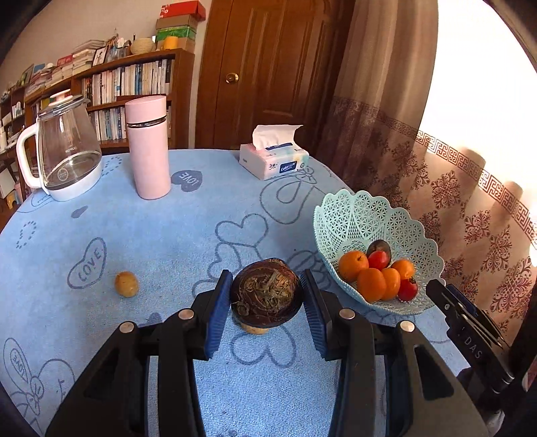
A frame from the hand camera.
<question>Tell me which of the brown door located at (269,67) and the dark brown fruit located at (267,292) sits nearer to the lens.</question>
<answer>Going with the dark brown fruit.</answer>
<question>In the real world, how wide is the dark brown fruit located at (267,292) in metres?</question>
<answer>Looks like 0.039 meters.</answer>
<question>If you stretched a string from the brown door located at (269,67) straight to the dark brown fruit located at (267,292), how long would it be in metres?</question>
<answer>About 1.258 meters.</answer>
